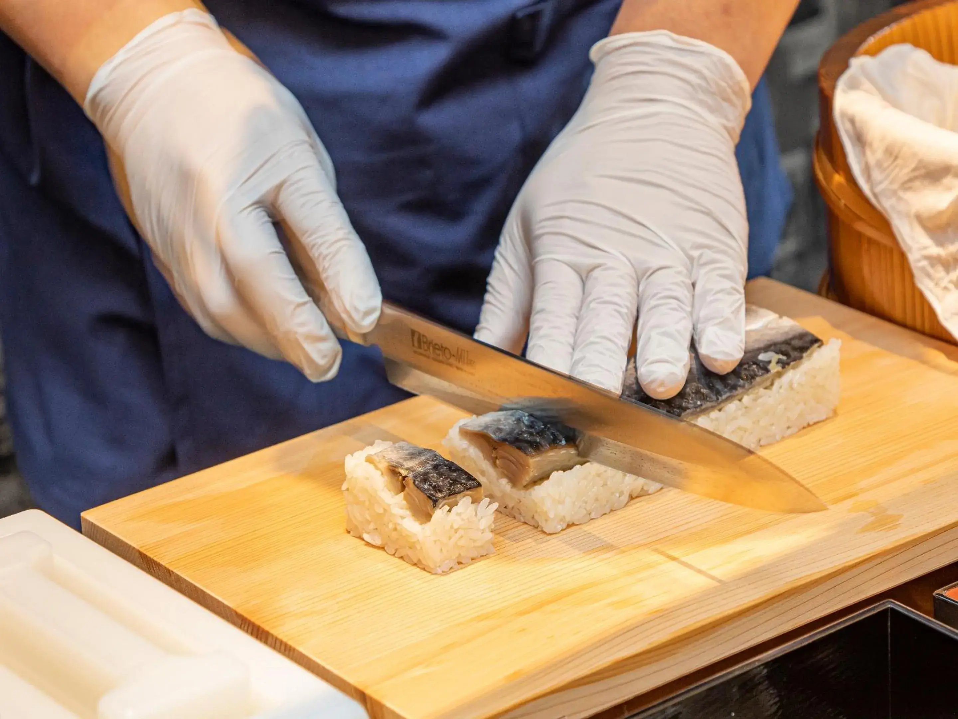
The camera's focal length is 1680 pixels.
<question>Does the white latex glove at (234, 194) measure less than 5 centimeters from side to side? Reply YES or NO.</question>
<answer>NO</answer>
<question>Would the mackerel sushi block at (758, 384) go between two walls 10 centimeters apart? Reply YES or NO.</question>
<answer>YES</answer>
